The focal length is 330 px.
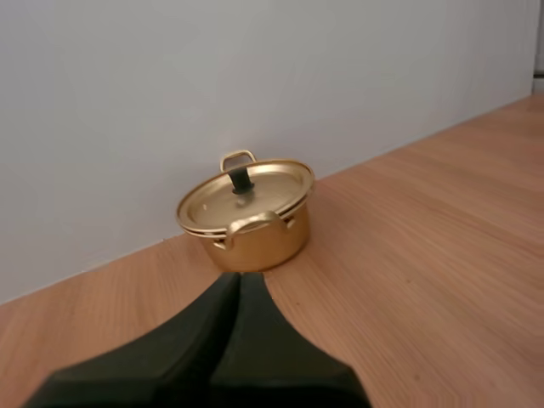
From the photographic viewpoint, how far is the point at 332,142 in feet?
1.76

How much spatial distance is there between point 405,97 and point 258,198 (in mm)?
344

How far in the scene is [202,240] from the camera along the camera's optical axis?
363 mm

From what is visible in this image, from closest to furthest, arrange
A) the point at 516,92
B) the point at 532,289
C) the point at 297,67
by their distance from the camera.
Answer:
the point at 532,289, the point at 297,67, the point at 516,92

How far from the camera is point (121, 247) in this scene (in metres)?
0.48

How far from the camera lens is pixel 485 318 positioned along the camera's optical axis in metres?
0.26

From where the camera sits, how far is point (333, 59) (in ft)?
1.59

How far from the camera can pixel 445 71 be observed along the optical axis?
562mm

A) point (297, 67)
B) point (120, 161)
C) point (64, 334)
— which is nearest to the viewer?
point (64, 334)

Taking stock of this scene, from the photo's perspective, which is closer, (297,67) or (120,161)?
(120,161)

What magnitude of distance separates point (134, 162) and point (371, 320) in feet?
1.16

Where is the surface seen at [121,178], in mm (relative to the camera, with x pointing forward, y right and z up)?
(446, -211, 33)

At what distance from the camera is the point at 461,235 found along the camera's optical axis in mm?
346

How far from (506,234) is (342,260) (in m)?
0.17

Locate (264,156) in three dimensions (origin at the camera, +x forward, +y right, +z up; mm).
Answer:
(506, -20, 71)

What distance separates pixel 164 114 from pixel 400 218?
1.078 ft

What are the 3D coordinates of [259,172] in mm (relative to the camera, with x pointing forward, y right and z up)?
(450, -25, 42)

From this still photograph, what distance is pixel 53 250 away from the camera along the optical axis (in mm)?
449

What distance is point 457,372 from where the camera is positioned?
0.739 ft

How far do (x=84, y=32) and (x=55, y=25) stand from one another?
0.089 ft

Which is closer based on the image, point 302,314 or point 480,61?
point 302,314

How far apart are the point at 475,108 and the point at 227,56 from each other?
478mm

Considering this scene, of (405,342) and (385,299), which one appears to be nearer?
(405,342)
